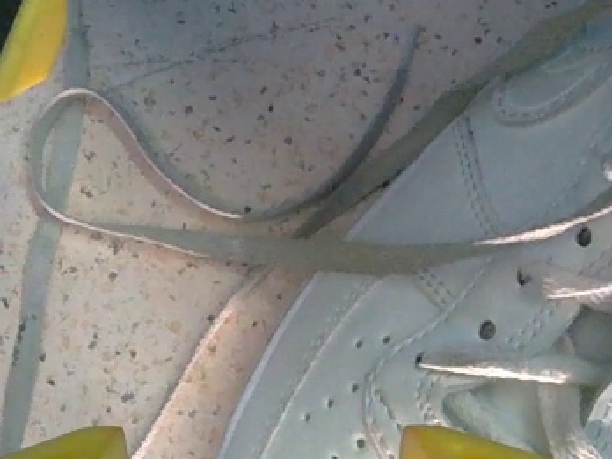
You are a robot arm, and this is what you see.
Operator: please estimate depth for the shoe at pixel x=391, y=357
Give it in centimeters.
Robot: 14.5
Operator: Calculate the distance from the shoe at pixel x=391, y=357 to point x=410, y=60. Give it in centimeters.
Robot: 11.6
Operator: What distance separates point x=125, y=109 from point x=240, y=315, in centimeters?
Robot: 8.1
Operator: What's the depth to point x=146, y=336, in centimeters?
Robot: 21.3
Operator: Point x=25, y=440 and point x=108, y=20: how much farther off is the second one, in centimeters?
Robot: 3.1
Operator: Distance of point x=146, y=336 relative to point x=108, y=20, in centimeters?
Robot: 11.4
